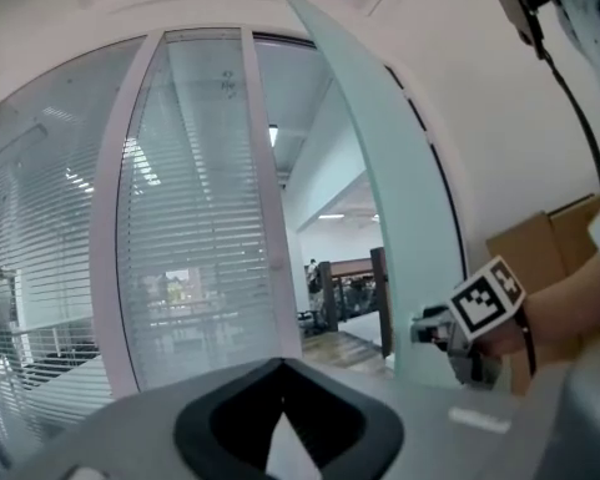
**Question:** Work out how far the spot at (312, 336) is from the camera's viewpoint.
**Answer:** 3.06 metres

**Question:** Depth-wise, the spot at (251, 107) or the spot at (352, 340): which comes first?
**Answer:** the spot at (251, 107)

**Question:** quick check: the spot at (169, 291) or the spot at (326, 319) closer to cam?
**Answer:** the spot at (169, 291)

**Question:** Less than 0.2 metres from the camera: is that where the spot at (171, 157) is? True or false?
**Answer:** false

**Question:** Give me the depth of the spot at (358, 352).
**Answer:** 2.14 metres

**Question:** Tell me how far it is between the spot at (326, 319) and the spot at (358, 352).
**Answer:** 1.12 metres

